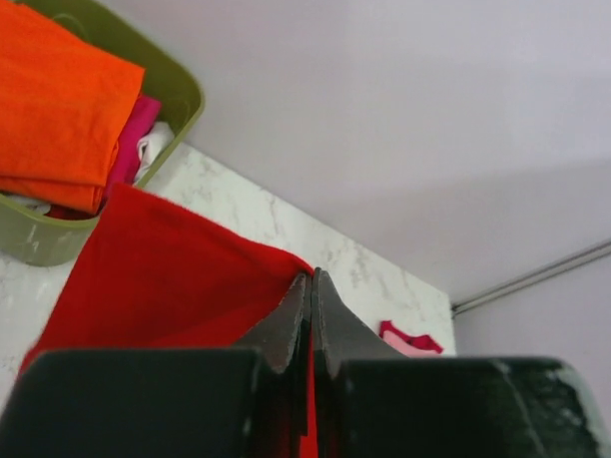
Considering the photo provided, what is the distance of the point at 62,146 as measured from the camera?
1.605 feet

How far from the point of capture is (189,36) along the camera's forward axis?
64.6cm

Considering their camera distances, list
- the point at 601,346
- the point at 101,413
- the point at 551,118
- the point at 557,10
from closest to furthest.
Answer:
1. the point at 101,413
2. the point at 557,10
3. the point at 551,118
4. the point at 601,346

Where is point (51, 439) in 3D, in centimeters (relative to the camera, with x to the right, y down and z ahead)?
(-1.9, 1.6, 3.0)

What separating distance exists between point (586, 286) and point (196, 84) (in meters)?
0.96

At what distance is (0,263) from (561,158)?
3.091ft

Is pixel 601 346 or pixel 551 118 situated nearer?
pixel 551 118

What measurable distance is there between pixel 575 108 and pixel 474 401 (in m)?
0.81

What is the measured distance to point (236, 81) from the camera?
699 millimetres

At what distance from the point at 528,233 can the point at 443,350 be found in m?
0.35

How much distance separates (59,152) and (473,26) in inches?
23.65

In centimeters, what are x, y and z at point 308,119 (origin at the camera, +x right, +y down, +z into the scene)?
(0.5, -20.6, 74.3)

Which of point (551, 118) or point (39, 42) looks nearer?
point (39, 42)

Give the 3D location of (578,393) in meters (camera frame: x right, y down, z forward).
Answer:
(0.022, 0.013, 0.031)

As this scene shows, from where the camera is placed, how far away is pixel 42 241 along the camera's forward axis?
47.1 centimetres

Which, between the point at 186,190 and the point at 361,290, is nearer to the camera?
the point at 186,190

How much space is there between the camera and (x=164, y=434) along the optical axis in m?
0.03

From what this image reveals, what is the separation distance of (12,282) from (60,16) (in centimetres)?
40.3

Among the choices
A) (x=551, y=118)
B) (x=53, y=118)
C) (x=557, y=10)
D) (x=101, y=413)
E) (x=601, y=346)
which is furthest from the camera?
(x=601, y=346)

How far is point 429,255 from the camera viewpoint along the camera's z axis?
1.01 metres

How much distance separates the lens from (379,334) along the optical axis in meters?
0.90

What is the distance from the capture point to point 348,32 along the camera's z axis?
2.004 ft

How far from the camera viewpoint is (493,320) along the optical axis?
1066 mm
